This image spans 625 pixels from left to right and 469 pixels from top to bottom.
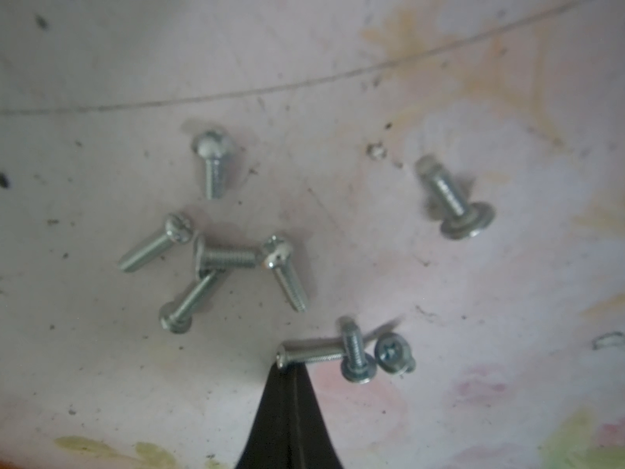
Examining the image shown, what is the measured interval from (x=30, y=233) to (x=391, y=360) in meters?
0.11

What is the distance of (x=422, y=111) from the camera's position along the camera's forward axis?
58 millimetres

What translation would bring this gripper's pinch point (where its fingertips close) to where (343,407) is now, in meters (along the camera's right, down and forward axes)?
(0.021, 0.016, 0.013)

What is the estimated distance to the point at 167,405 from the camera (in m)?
0.10

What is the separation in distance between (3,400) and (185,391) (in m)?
0.07

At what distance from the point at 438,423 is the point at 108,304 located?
13.6 cm

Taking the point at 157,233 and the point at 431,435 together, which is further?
the point at 431,435

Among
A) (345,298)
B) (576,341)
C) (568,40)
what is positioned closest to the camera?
(568,40)

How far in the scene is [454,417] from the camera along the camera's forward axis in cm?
12.0

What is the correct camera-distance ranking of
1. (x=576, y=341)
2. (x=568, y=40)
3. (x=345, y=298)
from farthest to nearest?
(x=576, y=341), (x=345, y=298), (x=568, y=40)

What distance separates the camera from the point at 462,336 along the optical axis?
95 mm

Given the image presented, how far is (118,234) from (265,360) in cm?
6.0

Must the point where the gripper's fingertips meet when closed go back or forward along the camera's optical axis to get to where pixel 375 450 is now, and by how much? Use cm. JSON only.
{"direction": "forward", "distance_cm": 3.2}

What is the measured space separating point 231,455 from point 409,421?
0.266 ft

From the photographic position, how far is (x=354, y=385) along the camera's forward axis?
0.10m

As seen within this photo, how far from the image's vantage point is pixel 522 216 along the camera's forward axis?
2.91 inches

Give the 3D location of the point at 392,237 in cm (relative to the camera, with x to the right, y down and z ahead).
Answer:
(2.1, 0.1, 7.2)

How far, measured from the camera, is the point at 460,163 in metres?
0.07

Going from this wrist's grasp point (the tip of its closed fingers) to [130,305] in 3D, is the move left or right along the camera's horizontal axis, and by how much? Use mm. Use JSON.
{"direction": "left", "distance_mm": 45}

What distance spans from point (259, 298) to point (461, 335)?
0.226ft

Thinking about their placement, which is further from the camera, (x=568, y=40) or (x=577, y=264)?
(x=577, y=264)

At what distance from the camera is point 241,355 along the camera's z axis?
0.09 meters

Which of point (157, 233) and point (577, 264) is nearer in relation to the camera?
point (157, 233)

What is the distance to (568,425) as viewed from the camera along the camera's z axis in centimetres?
13.1

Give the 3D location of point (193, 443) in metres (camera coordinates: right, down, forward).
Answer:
(-0.053, 0.086, 0.112)

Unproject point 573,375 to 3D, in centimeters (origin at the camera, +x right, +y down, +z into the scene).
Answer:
(9.9, 5.0, 11.2)

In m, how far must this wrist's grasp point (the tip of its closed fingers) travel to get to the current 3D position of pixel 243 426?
0.04
